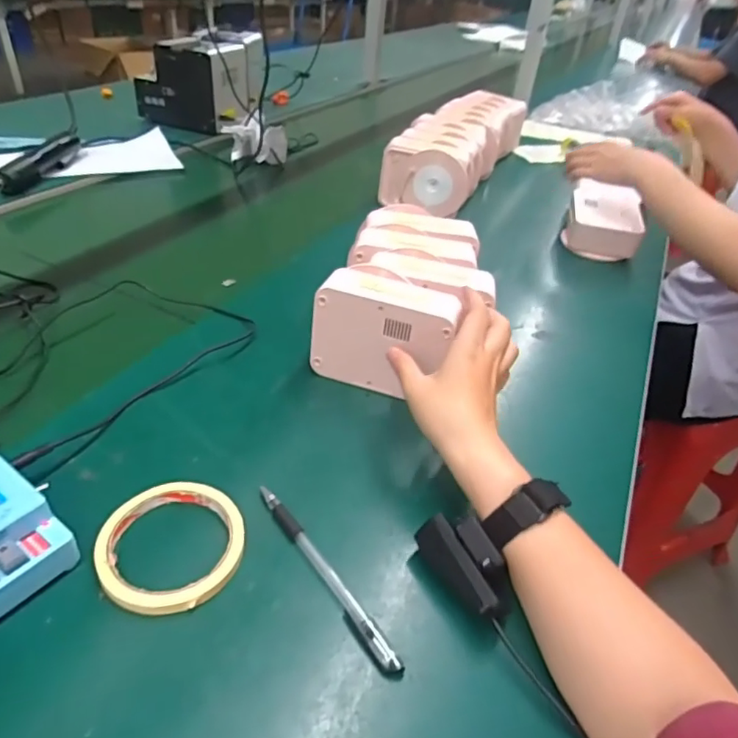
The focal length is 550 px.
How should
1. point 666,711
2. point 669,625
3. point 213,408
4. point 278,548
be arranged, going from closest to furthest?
1. point 666,711
2. point 669,625
3. point 278,548
4. point 213,408

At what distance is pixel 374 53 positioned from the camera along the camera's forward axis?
5.067ft

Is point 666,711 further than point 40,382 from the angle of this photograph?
No

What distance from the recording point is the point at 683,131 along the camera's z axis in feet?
3.133

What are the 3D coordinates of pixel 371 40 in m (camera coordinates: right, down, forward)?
(0.007, -0.909, 1.533)

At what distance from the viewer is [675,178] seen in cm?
73.9

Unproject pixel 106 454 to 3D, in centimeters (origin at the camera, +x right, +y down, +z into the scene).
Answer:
(-20.4, 6.6, 42.9)

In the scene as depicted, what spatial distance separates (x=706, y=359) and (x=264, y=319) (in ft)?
2.402

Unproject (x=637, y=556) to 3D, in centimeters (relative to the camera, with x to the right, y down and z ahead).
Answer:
(54.5, 38.1, 112.5)

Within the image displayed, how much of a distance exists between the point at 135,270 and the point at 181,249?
0.312 ft

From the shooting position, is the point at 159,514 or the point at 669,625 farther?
the point at 159,514

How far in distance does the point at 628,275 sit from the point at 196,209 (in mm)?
689

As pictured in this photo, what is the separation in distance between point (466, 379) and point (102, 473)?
280 millimetres

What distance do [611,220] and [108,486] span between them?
76.2cm

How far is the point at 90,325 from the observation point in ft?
1.863

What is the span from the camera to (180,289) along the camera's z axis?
0.636m

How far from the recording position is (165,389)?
49.5 cm

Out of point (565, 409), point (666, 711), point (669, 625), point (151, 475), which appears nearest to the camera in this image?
point (666, 711)

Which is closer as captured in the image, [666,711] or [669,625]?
[666,711]

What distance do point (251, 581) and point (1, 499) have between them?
161 mm

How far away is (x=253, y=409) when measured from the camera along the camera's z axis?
0.487 metres

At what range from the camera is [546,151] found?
3.776 ft

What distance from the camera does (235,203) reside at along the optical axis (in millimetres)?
962
